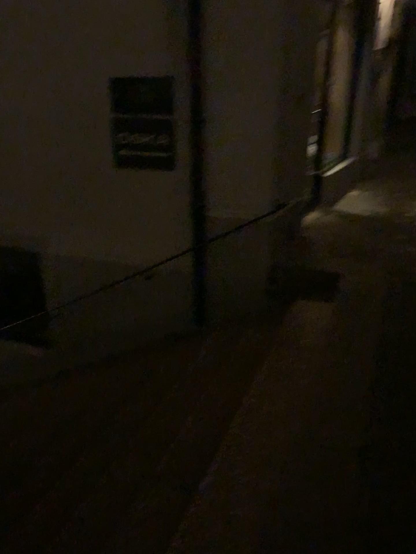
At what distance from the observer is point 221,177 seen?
367 centimetres

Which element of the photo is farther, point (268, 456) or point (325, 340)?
point (325, 340)

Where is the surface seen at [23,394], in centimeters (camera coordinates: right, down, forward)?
(-193, 129, 482)

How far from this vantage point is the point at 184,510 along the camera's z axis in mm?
1896

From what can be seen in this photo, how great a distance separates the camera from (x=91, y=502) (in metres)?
2.30

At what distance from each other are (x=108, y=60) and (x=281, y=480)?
3290 millimetres

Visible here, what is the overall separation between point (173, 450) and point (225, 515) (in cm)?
64

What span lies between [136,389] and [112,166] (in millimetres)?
1892

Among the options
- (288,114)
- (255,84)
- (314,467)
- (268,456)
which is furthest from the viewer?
(288,114)

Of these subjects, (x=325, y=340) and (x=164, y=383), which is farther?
(x=164, y=383)

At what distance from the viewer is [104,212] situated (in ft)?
13.7

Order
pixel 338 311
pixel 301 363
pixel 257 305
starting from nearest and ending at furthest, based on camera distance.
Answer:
pixel 301 363 → pixel 338 311 → pixel 257 305

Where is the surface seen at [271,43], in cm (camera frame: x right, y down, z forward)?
(45, -163, 327)

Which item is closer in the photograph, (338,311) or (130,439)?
(130,439)

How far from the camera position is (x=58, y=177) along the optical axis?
165 inches

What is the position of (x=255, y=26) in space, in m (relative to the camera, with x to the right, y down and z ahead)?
(0.34, -1.71, 3.19)

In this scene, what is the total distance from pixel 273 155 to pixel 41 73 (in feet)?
6.85

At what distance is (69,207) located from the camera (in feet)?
14.1

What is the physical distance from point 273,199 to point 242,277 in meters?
0.70

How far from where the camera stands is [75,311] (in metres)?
4.74

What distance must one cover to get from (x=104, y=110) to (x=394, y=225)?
3025mm

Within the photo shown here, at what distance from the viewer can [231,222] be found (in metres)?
3.78

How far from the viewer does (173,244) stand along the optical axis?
13.3 feet
